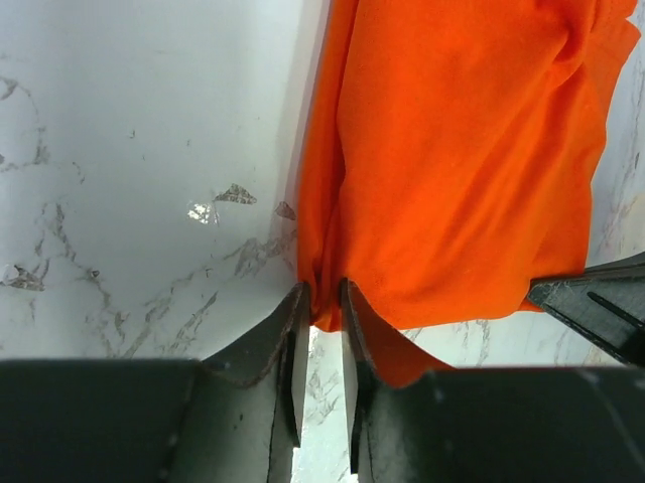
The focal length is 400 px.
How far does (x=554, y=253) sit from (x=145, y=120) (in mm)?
230

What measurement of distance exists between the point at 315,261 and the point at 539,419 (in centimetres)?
12.0

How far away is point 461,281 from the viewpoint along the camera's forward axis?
7.22 inches

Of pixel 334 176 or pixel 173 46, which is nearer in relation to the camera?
pixel 173 46

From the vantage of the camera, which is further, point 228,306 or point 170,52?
point 228,306

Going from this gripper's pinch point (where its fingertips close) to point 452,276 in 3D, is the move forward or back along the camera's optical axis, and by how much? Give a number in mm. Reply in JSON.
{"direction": "forward", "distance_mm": 31}

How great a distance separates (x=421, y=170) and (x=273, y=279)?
0.237ft

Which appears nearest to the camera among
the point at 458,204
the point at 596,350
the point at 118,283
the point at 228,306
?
the point at 118,283

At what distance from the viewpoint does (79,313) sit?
0.366 feet

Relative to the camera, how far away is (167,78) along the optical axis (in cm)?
11.1

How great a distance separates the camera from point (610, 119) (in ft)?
0.928

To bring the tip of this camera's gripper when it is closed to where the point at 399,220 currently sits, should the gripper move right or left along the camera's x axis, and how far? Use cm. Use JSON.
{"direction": "right", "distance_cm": 3.0}

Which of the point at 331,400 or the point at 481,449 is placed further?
the point at 331,400

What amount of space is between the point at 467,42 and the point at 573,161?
0.114 m

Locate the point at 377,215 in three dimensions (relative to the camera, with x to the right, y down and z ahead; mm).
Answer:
(19, -10, 150)

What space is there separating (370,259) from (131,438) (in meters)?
0.127

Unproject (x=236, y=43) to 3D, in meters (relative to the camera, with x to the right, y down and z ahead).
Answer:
(-0.028, -0.061, 0.120)

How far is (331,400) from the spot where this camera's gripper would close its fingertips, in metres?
0.062

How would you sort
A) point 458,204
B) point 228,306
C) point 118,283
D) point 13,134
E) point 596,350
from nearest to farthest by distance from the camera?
point 13,134
point 118,283
point 228,306
point 458,204
point 596,350

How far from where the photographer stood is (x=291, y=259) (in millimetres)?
150

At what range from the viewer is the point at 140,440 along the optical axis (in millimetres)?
30

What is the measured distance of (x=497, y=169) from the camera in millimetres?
179

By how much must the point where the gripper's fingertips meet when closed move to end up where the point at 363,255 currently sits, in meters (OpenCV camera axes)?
(0.015, -0.014, 0.002)

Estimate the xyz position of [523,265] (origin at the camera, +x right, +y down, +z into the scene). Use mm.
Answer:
(105, 12, 212)

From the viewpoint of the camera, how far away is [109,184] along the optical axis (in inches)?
4.27

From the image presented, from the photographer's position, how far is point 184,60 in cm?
11.3
